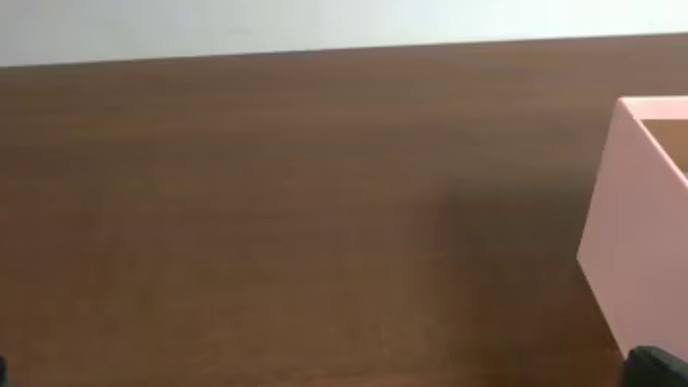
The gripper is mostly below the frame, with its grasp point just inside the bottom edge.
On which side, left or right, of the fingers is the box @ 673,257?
Right
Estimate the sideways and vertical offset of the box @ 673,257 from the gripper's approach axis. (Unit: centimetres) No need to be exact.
Right: 14cm, down: 8cm
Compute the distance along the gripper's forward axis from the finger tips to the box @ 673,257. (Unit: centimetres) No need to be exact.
14cm
